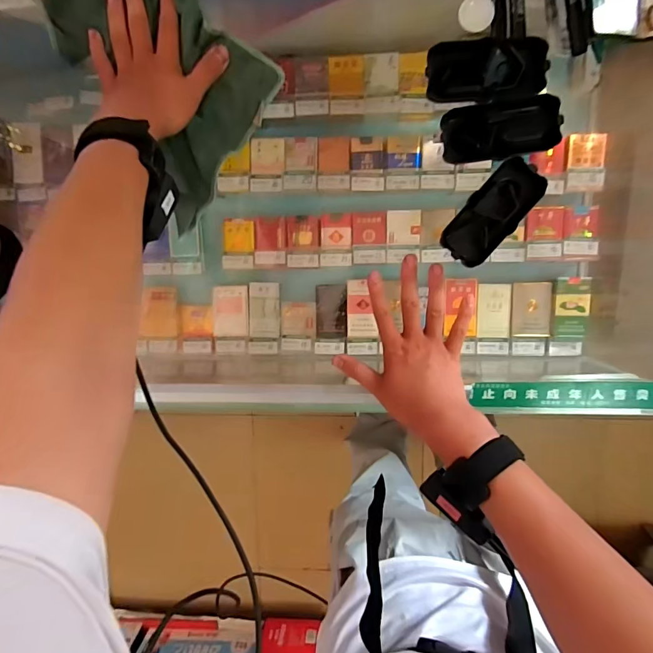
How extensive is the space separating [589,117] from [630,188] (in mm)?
608

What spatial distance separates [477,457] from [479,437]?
0.024 m

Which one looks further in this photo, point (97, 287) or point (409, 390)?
point (409, 390)

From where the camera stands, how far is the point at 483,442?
1.117 ft

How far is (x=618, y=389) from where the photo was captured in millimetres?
436

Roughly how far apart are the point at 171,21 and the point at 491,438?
512 mm

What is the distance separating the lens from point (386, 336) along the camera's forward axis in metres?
0.426

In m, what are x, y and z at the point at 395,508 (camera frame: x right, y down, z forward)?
(0.114, 0.300, 0.652)

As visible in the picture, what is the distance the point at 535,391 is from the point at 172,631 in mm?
1621

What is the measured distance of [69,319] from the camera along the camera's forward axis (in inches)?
8.74

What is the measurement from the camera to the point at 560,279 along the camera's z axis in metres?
0.668

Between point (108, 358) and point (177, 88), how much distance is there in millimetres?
283

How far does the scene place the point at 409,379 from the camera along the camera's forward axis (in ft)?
1.292

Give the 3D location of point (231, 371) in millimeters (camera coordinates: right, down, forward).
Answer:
(-175, 82, 729)

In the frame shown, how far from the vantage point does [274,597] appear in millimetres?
1055

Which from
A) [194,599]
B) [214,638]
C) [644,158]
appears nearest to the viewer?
[194,599]

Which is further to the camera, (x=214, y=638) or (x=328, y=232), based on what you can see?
(x=214, y=638)

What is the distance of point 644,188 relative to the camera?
1053 mm

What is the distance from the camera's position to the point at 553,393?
17.42 inches

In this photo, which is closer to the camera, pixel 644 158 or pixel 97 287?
pixel 97 287

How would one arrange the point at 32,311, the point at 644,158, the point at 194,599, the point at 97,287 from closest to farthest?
the point at 32,311 → the point at 97,287 → the point at 194,599 → the point at 644,158

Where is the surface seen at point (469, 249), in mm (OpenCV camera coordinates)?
(145, -78, 403)

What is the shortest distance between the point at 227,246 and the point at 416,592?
580mm
